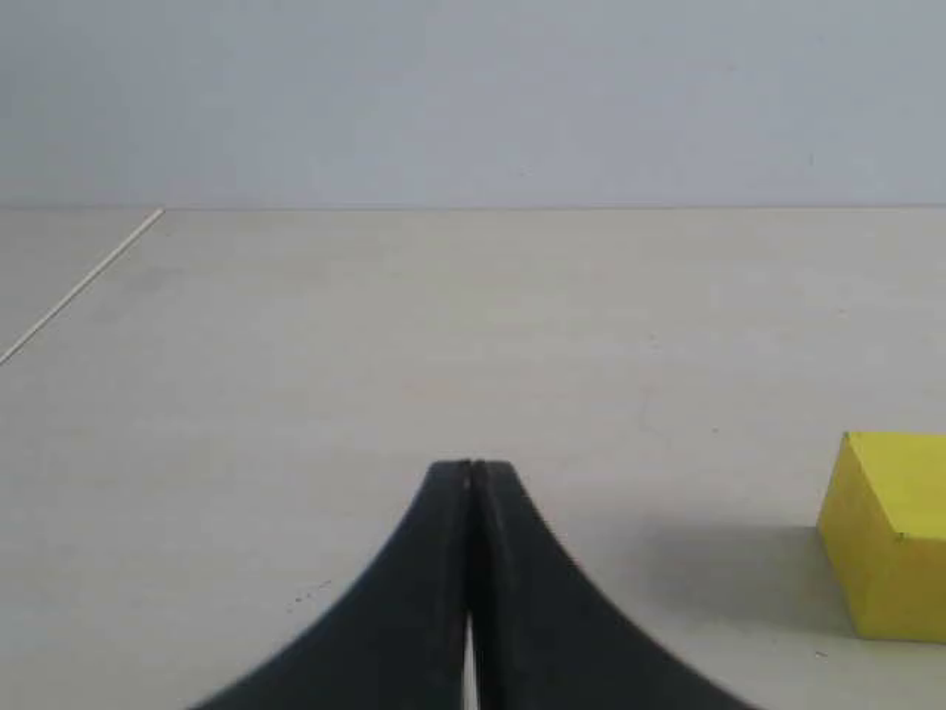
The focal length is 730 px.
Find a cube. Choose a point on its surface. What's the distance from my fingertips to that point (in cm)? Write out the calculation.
Where the fingertips would meet: pixel (480, 516), depth ~ 12.0 cm
Cube: pixel (892, 536), depth ~ 27.1 cm
Forward = object depth - fingertip depth = 27.1 - 12.0 = 15.1 cm
Right of the fingertips ~ 15.4 cm
Down from the fingertips ~ 4.7 cm
Total distance = sqrt(forward**2 + right**2 + down**2) = sqrt(15.1**2 + 15.4**2 + 4.7**2) = 22.1 cm
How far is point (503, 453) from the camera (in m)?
0.396
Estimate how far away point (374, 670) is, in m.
0.063
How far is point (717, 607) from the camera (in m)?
0.309
